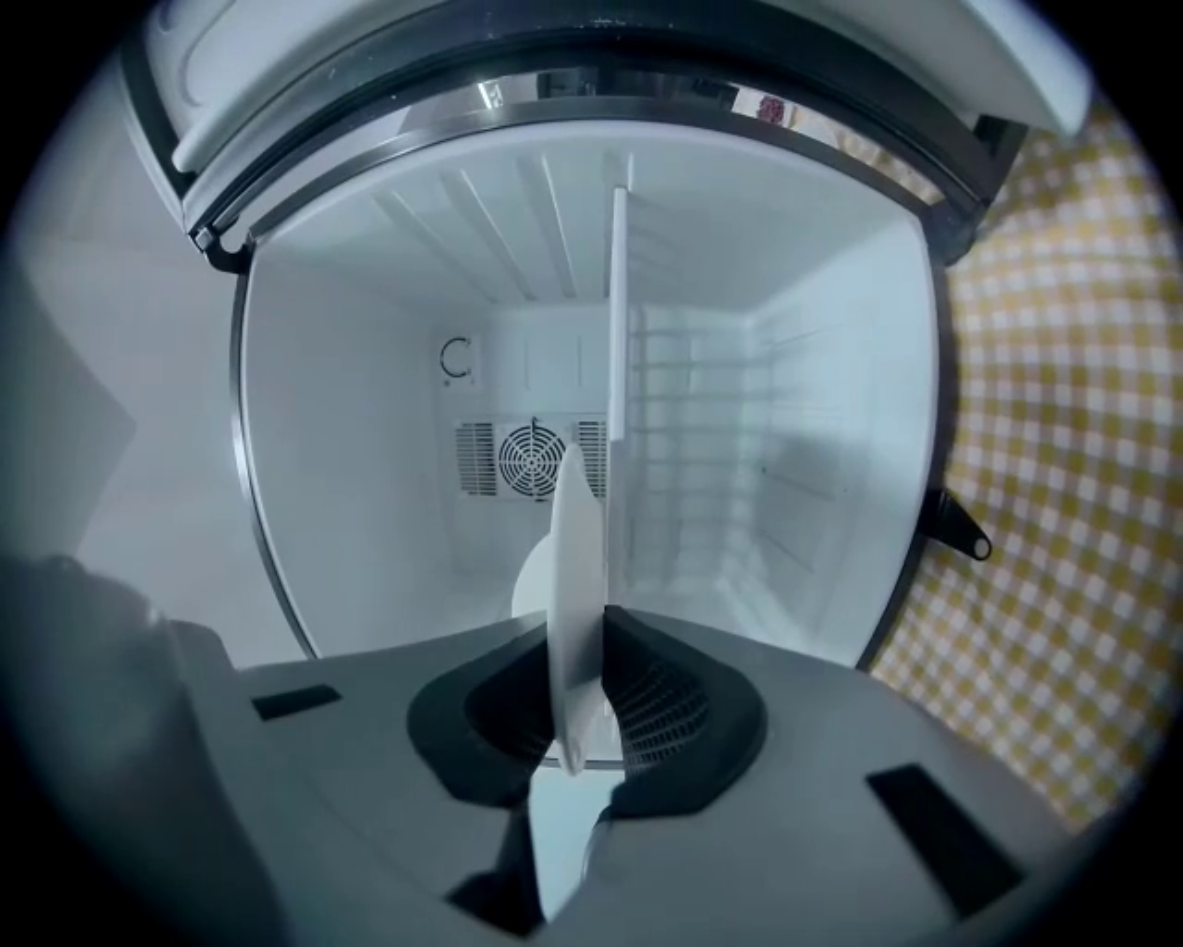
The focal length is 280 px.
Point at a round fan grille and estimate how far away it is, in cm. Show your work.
Pixel: (531, 452)
Edges: (521, 492), (538, 426)
Size in pixels = √((538 - 521)² + (492 - 426)²) = 68 px
Physical size ≈ 7.8 cm
Depth = focal length × physical size / size in pixels = 280 × 7.8 / 68 = 32.1 cm
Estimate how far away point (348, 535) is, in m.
0.192
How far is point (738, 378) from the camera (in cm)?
28.1
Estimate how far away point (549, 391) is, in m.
0.293
